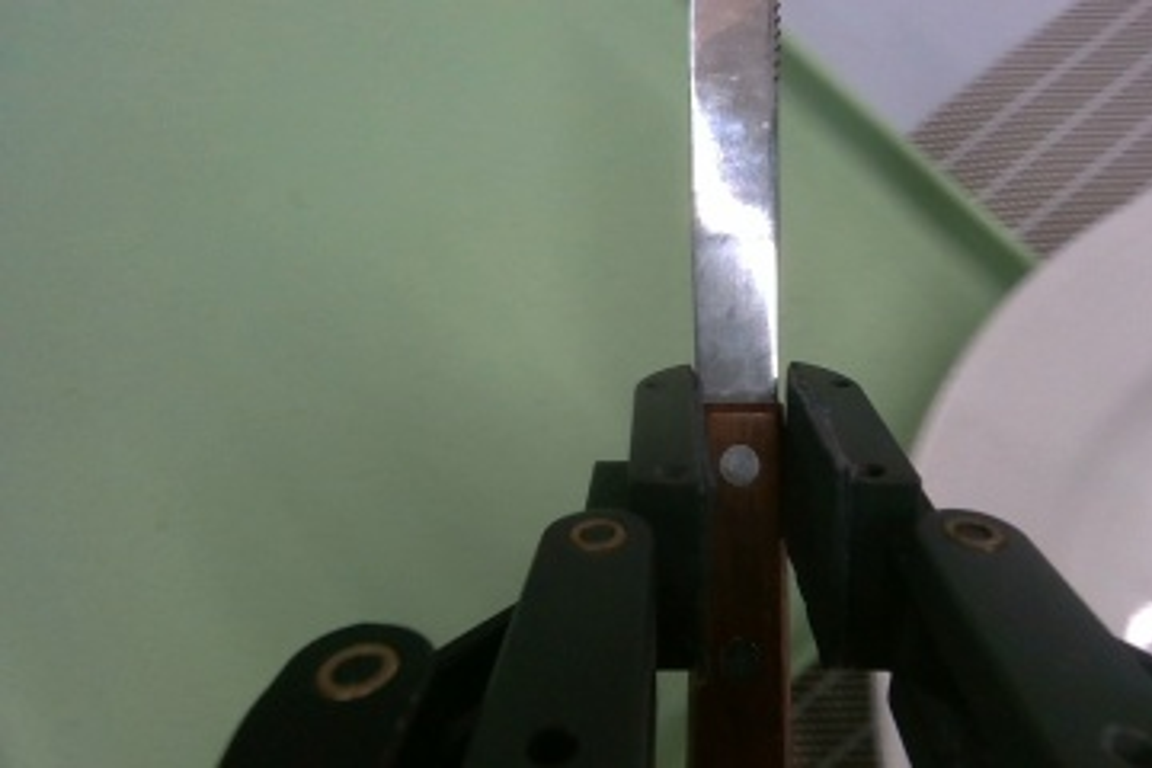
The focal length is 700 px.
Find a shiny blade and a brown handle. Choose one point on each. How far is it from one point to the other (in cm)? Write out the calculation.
Shiny blade: at (731, 40), depth: about 9.3 cm
Brown handle: at (737, 692), depth: about 8.6 cm
Gap across the image: about 8.5 cm
Depth gap = 9.3 - 8.6 = 0.7 cm
Total distance = sqrt(gap across the image^2 + depth gap^2) = sqrt(8.5^2 + 0.7^2) = 8.5 cm
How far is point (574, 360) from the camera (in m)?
0.179
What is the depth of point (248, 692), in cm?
16.6
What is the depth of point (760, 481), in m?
0.089
